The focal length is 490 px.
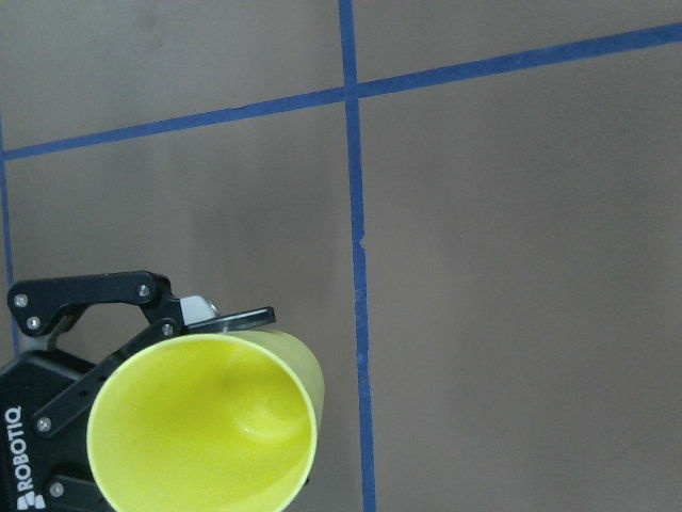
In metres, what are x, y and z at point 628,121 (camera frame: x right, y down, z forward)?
(0.160, -0.074, 0.274)

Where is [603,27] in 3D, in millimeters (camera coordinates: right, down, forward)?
(148, -128, 275)

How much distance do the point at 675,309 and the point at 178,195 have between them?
1.180 ft

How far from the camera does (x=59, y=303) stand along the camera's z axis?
204 millimetres

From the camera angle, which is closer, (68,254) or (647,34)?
(647,34)

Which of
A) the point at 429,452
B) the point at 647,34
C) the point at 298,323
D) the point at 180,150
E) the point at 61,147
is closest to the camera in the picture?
the point at 647,34

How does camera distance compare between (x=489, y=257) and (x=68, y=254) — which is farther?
(x=68, y=254)

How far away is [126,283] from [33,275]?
0.37m

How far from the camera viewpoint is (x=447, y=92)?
31.4 centimetres

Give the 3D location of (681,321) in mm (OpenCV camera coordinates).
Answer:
(187, 37, 270)

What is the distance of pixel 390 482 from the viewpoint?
0.35 meters

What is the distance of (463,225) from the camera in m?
0.32

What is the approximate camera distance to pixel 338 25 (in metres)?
0.34

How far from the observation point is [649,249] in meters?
0.27

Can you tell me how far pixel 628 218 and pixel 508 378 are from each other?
0.387 ft

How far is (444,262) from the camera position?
32.2cm

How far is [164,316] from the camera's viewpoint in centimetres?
20.7

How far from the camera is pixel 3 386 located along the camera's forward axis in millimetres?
199

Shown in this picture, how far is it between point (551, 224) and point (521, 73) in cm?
9.3

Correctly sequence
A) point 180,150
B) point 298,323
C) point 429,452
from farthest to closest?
1. point 180,150
2. point 298,323
3. point 429,452

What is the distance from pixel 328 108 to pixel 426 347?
0.18m

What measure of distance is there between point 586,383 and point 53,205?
48.2 centimetres

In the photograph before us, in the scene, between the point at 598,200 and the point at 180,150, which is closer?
the point at 598,200
